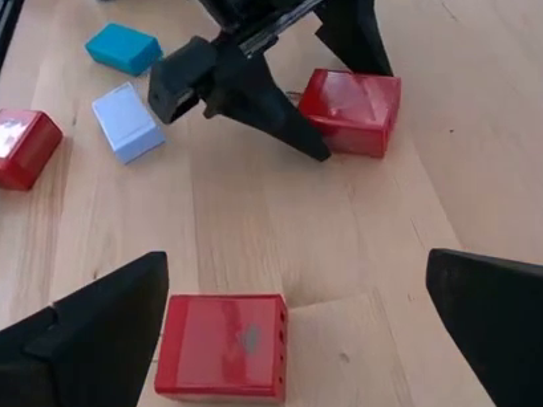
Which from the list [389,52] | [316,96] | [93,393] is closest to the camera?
[93,393]

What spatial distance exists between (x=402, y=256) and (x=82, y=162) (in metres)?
0.234

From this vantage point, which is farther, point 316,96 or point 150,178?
point 150,178

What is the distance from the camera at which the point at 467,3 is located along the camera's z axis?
32.5 cm

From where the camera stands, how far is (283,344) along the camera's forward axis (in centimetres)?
20.5

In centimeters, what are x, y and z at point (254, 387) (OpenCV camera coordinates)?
(-0.7, 7.8, 18.2)

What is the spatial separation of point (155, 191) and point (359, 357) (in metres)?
0.165

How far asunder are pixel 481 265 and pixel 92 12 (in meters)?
0.464

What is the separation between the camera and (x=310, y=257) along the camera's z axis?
0.783 ft

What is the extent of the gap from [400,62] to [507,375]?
0.266m

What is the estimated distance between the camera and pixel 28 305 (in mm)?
258

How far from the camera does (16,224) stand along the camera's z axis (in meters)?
0.296

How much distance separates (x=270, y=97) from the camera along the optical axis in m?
0.241

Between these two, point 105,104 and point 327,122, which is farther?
point 105,104

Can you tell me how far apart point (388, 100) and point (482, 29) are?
0.116 meters

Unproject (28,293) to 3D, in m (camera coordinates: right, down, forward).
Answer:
(-0.151, 0.056, 0.263)

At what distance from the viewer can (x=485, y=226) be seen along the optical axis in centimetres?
22.9

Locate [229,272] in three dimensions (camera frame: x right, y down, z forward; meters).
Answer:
(-0.024, 0.039, 0.244)

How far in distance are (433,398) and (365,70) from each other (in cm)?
20.1

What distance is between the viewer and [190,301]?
209 mm

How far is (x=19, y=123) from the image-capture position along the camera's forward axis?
12.30 inches

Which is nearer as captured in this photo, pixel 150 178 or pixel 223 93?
pixel 223 93

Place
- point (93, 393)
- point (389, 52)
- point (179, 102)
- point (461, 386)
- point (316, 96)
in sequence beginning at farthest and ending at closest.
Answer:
point (389, 52) > point (316, 96) > point (179, 102) > point (461, 386) > point (93, 393)
